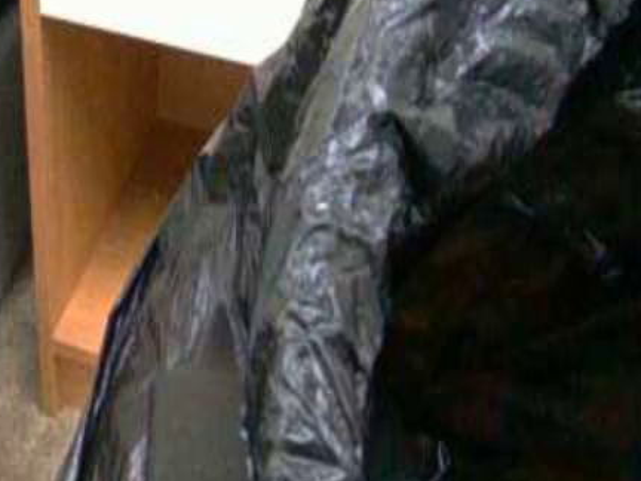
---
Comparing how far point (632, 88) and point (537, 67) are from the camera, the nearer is point (537, 67).
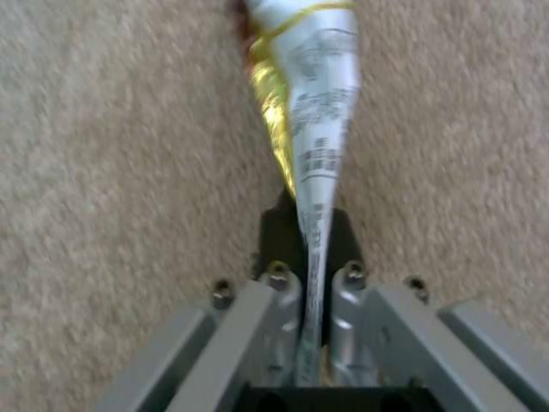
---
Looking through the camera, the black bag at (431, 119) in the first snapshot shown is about 132 mm away.
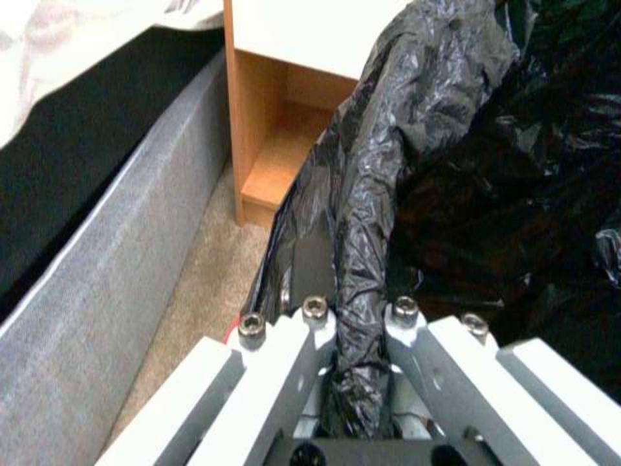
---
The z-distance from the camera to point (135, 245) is 417 mm.
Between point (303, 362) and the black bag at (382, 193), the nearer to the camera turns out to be point (303, 362).
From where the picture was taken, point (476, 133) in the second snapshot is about 118 mm away.
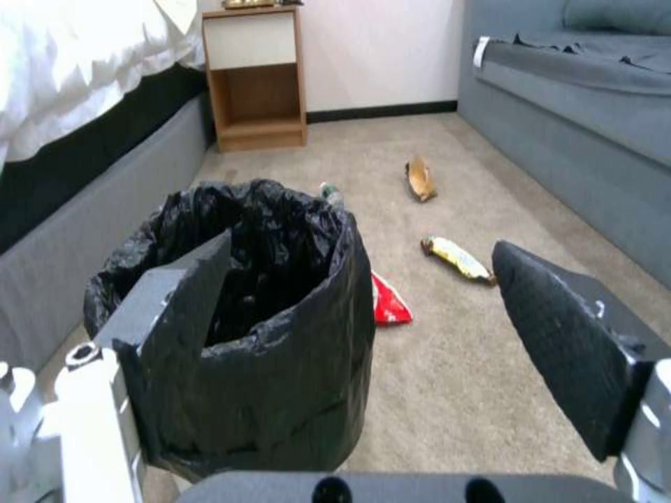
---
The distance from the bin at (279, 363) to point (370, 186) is 975 mm.
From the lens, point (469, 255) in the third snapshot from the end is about 115 mm away.
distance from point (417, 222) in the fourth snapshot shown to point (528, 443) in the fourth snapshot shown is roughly 571 mm
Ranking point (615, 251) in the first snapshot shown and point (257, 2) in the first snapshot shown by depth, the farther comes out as point (257, 2) in the first snapshot shown.
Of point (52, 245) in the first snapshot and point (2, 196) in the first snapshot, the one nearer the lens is point (52, 245) in the first snapshot.
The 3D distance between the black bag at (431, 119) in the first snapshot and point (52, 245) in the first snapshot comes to 467 mm.
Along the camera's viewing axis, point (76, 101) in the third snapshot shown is 336 mm out.
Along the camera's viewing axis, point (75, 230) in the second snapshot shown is 121 mm out.
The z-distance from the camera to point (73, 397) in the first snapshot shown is 612 mm.
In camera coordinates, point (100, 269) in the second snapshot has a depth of 120 mm.
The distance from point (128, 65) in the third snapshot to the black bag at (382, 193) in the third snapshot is 422 mm.
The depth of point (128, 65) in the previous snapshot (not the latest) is 405 mm.
